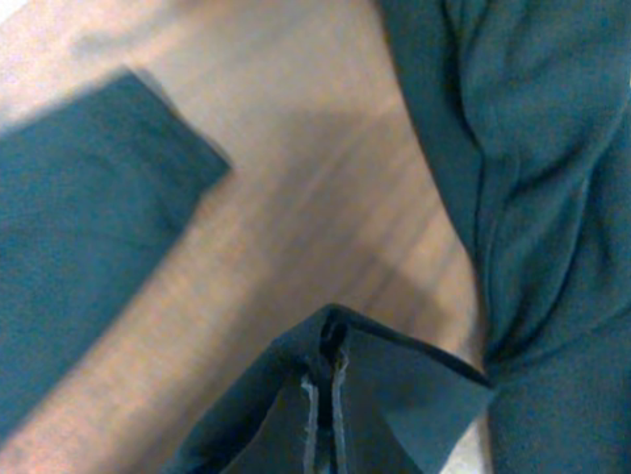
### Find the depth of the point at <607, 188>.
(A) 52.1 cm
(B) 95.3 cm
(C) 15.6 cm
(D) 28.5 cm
C

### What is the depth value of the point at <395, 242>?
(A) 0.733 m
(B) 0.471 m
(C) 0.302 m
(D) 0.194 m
D

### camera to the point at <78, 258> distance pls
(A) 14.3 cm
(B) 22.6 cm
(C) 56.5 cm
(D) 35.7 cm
B

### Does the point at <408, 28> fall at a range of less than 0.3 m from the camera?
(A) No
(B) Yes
B

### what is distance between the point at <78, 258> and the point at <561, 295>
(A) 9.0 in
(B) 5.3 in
A

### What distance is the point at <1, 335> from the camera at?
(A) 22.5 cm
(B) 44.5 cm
A

